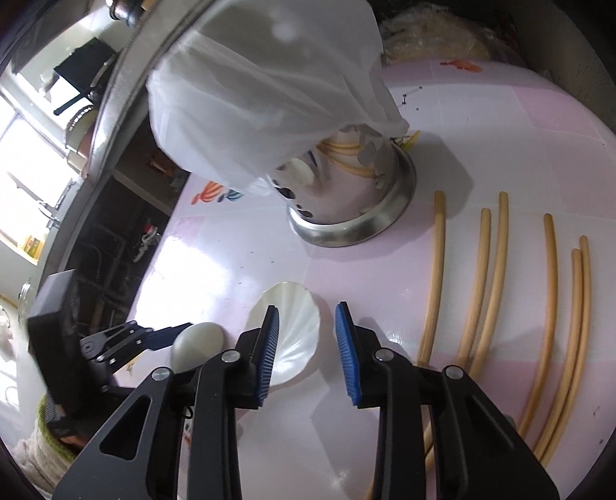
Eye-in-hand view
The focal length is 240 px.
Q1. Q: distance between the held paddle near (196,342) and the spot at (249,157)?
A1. 15.4 centimetres or so.

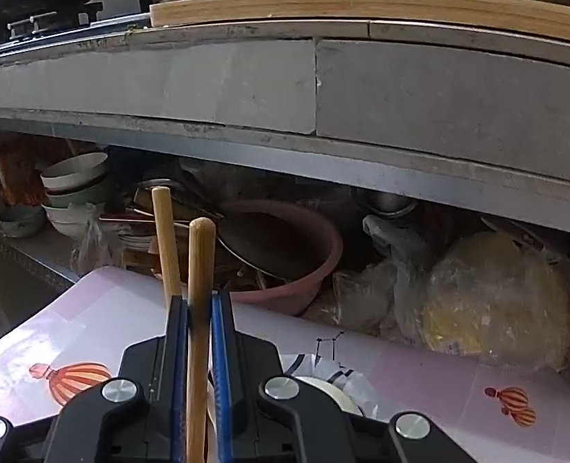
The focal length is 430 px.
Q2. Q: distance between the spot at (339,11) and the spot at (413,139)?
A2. 8.0 centimetres or so.

